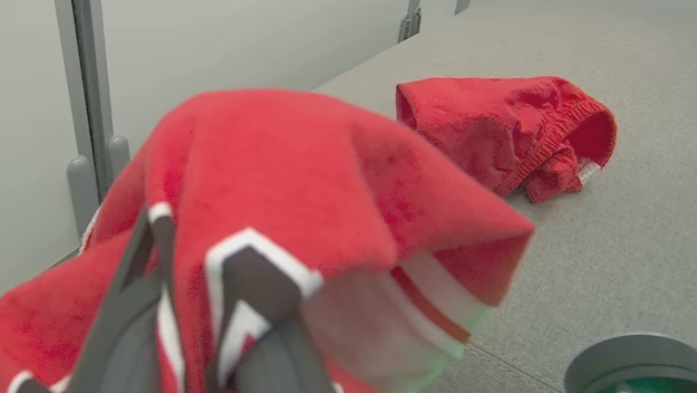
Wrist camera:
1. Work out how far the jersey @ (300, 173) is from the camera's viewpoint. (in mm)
80 millimetres
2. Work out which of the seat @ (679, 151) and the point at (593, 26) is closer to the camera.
the seat @ (679, 151)
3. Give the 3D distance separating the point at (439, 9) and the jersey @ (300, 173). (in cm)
166 centimetres
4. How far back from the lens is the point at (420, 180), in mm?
100 millimetres
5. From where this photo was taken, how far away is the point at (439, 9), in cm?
163 centimetres
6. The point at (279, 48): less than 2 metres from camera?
yes
